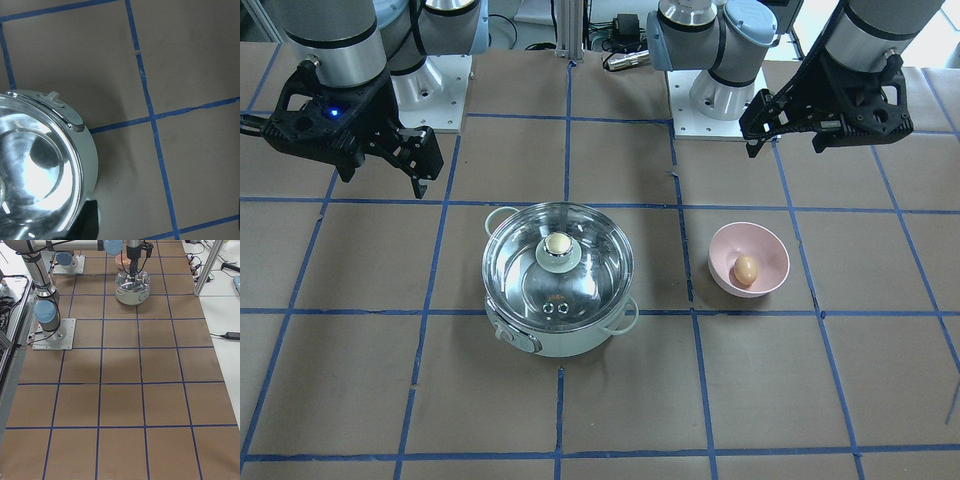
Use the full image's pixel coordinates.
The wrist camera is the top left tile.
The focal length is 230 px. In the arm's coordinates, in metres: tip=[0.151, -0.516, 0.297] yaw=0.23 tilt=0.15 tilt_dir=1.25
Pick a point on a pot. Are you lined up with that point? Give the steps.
Pot: pixel (86, 159)
Where the gripper would land: (144, 151)
Gap right in the picture ~ -0.095 m
Gap up in the picture ~ 0.003 m
Picture right, in the arm's axes = (cos(yaw), sin(yaw)) = (cos(0.23), sin(0.23)) = (0.974, 0.228)
Picture up, in the arm's axes = (-sin(yaw), cos(yaw)) = (-0.228, 0.974)
Move = gap right * picture right + gap up * picture up = -0.095 * (0.974, 0.228) + 0.003 * (-0.228, 0.974) = (-0.093, -0.019) m
New position = tip + move = (0.151, -0.516) + (-0.093, -0.019) = (0.058, -0.535) m
Length of the move = sqrt((-0.093)**2 + (-0.019)**2) = 0.095 m
Lined up (within 0.02 m)? 0.095 >= 0.02, so no
